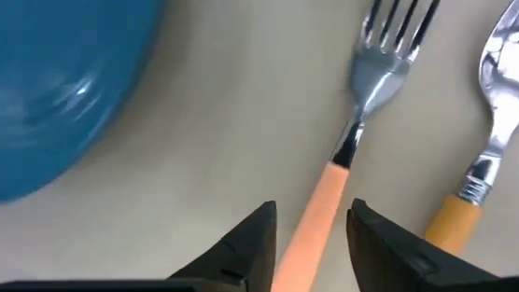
Seen from the camera, which direction should I sweep my arm to get from the fork at (352, 140) over to the spoon at (515, 76): left or right?
=> Right
Listing them left to right as the camera sees them, which should I name first, the spoon at (515, 76) or the fork at (352, 140)?
=> The fork
